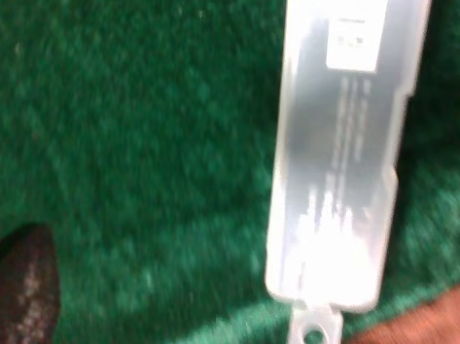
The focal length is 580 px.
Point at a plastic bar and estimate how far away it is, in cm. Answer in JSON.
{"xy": [355, 91], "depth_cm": 15.8}
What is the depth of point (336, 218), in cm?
17.5
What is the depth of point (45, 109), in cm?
19.4
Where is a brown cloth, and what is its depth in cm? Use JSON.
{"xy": [433, 321], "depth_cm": 19.2}
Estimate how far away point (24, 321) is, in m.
0.105
